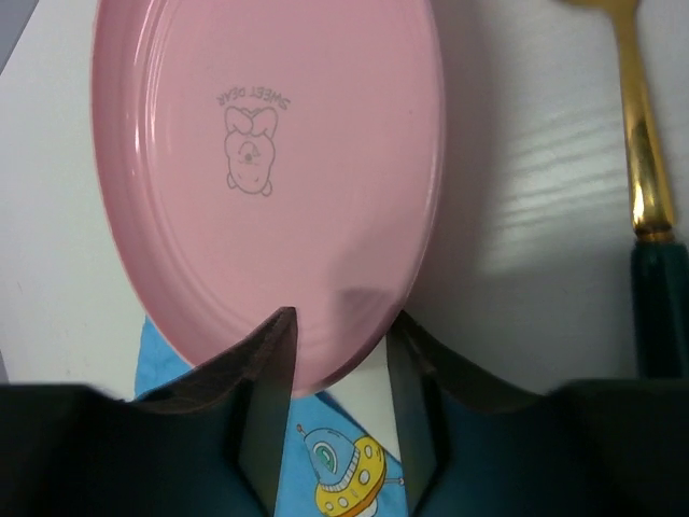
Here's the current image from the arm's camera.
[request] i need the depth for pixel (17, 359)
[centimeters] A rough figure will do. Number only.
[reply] 54
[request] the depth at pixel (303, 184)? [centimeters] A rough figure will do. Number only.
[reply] 16
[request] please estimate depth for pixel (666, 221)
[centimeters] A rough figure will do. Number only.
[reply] 10
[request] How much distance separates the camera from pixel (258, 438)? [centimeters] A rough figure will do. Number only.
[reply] 8
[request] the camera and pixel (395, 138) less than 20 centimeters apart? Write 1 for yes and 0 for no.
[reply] 1
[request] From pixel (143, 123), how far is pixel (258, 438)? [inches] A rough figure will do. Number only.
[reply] 8
